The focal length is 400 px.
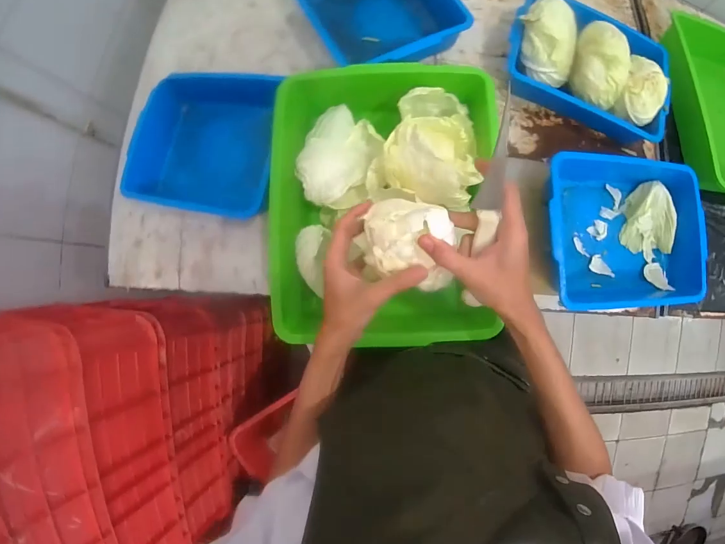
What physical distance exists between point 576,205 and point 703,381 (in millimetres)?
1653

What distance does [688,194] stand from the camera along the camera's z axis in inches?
19.79

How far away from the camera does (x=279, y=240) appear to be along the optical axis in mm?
537

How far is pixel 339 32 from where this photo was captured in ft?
2.168

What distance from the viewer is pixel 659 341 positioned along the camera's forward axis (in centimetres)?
140.2

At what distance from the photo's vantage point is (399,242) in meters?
0.395

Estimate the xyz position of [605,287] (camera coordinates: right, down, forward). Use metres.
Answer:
(0.422, 0.021, 0.595)

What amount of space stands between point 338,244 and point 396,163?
0.503 ft

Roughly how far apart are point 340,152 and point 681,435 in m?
2.005

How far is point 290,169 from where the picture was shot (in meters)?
0.558

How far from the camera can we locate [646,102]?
48.5 centimetres

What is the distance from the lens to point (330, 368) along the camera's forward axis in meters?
0.426

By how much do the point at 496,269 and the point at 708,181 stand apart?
53.6 centimetres

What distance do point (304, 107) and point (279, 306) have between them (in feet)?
0.954

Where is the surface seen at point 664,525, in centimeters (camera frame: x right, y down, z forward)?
(153.6, 131.5, 127.4)

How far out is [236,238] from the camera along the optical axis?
66.2cm

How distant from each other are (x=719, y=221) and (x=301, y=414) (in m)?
0.875

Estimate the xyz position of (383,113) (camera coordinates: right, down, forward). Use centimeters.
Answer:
(3.0, -26.5, 62.6)
